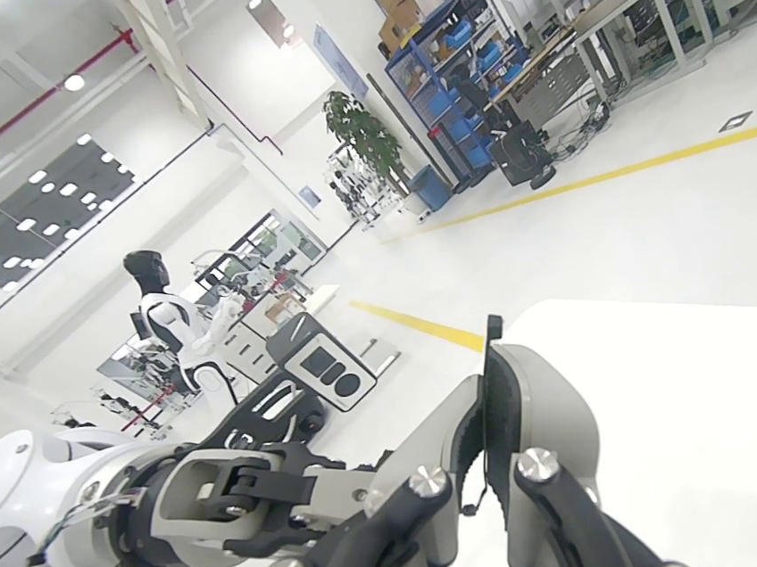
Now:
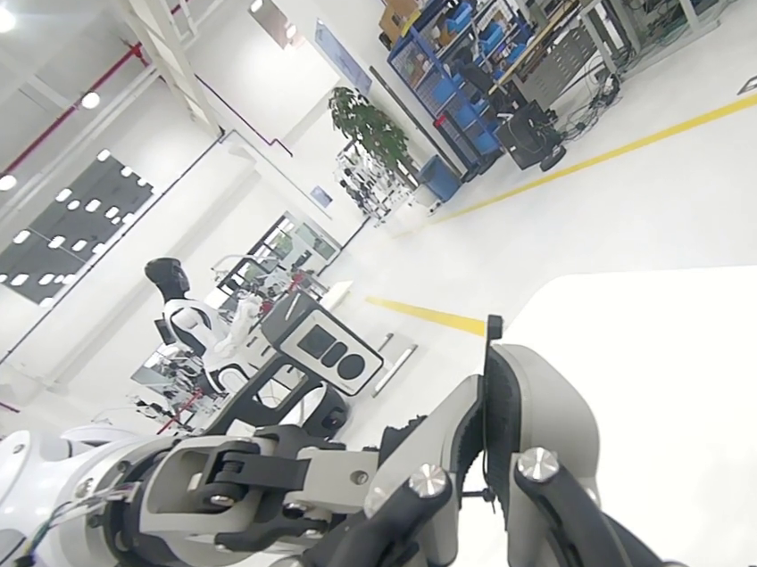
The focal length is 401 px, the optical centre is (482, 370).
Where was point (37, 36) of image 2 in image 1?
[22, 13]
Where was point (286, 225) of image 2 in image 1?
[272, 222]
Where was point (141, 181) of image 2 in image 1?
[122, 168]
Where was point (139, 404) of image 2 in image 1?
[104, 397]
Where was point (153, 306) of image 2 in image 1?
[127, 297]
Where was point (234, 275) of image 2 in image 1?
[214, 270]
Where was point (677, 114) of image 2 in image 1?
[661, 145]
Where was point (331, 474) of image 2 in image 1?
[334, 491]
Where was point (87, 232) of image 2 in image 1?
[60, 216]
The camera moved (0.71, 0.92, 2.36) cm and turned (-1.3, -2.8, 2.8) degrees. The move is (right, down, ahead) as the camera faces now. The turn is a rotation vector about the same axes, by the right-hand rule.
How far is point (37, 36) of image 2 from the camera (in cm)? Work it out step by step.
In image 1: (22, 13)
Lens distortion: too large to triangulate
Depth by eye ≈ 418.1 cm
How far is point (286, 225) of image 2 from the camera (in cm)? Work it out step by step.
In image 1: (272, 222)
Lens distortion: small
Corrected for the turn = (272, 222) rotated by (1.3, 2.8, -2.8) degrees = (288, 225)
Shift in x = 288 - 286 = 2 px, too small to triangulate
Depth by eye ≈ 598.6 cm
